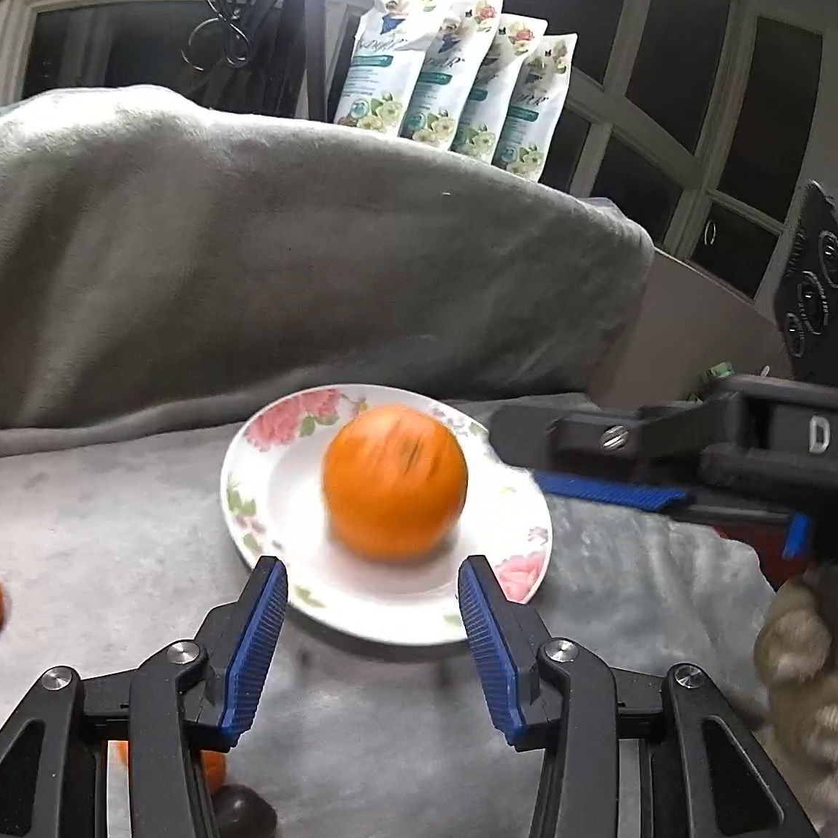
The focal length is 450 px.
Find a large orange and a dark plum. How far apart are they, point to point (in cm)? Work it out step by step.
Large orange: pixel (395, 482), depth ≈ 19.4 cm
Dark plum: pixel (243, 811), depth ≈ 10.9 cm
Offset across the image ≈ 12.1 cm
Depth offset = 19.4 − 10.9 = 8.5 cm
Total distance = √(offset across the image² + depth offset²) = √(12.1² + 8.5²) = 14.8 cm
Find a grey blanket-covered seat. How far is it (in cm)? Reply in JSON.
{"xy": [95, 521], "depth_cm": 20.0}
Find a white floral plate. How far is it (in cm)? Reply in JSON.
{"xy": [269, 492], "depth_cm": 22.5}
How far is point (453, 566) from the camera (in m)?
0.230
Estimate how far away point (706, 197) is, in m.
1.244
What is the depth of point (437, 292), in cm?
29.9
